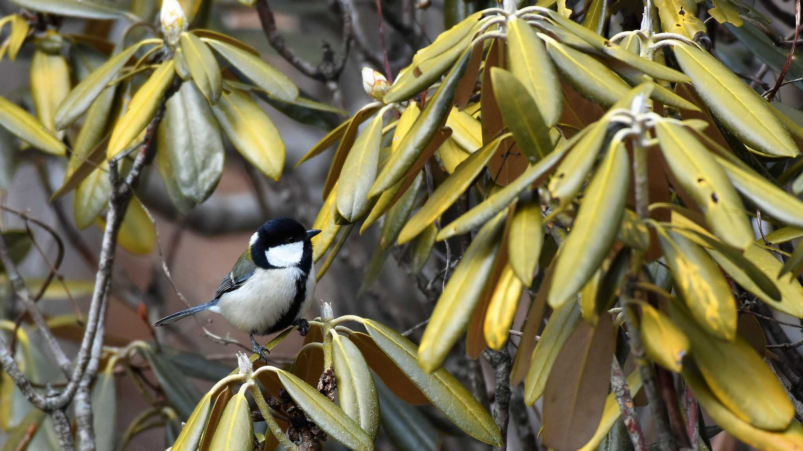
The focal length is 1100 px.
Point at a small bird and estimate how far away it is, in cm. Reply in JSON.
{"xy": [266, 283], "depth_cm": 71.2}
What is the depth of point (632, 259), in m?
0.44
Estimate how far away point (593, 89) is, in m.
0.46
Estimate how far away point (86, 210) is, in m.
0.67
